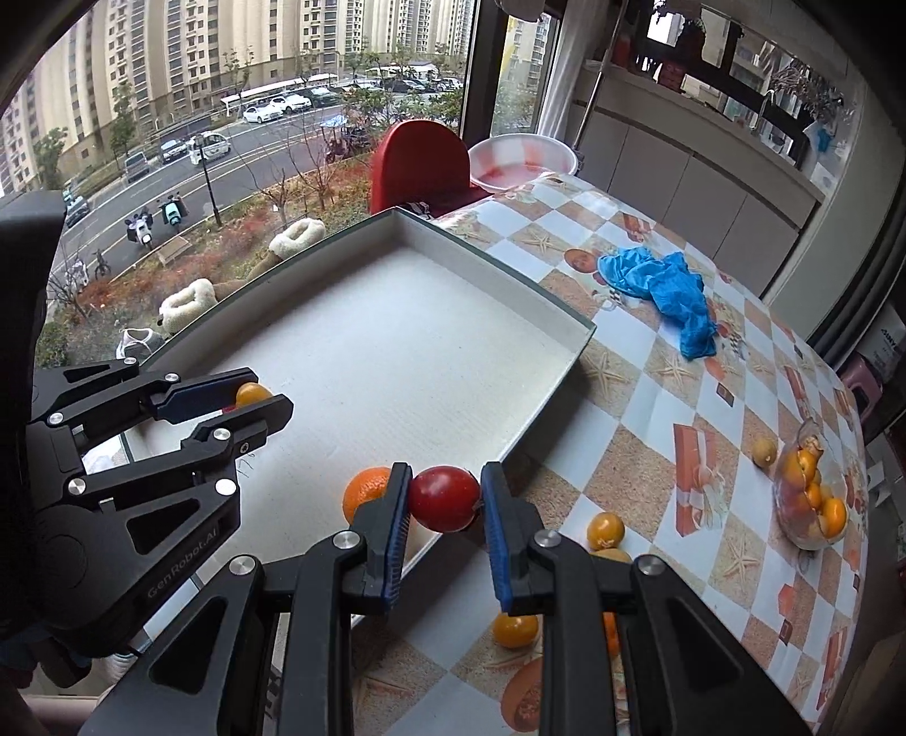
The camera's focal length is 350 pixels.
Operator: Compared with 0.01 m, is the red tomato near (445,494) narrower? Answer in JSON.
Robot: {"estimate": false}
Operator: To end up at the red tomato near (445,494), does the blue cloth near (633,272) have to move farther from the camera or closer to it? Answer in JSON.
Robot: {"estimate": "closer"}
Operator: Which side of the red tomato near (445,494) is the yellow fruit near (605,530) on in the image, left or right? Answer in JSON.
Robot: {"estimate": "right"}
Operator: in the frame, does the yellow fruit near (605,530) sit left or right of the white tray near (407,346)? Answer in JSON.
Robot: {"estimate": "right"}
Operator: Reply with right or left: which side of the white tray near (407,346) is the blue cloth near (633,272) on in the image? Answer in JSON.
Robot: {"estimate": "right"}
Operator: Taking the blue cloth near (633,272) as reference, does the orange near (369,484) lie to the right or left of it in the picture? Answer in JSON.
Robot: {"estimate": "left"}
